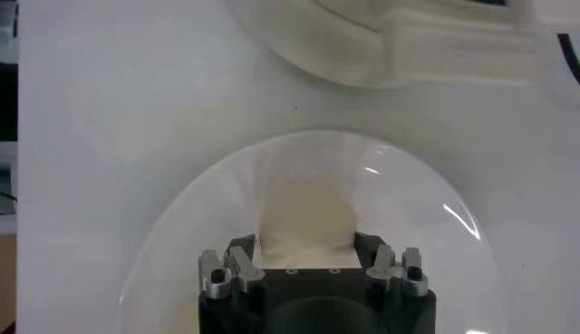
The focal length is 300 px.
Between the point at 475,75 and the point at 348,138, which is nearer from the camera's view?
the point at 475,75

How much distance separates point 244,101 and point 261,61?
3.9 cm

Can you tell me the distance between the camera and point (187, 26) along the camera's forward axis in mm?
251

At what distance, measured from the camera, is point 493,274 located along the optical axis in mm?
259

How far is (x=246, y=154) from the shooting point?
0.228 m

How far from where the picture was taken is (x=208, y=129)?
0.250 meters

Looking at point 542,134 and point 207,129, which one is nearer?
point 207,129

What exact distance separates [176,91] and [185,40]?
0.044 m

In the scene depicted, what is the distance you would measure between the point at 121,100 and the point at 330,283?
214 millimetres

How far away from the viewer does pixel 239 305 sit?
0.139m

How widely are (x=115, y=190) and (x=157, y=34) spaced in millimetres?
132

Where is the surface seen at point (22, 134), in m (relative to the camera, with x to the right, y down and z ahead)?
(-0.208, -0.029, 0.227)

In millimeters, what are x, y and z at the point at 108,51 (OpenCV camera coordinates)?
(-150, -98, 240)

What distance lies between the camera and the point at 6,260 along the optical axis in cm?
82.3

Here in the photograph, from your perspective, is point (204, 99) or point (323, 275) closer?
point (323, 275)

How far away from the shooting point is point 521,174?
29.5 centimetres

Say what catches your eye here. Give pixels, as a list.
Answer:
- steamer (305, 218)

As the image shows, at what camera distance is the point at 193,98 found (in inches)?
9.81
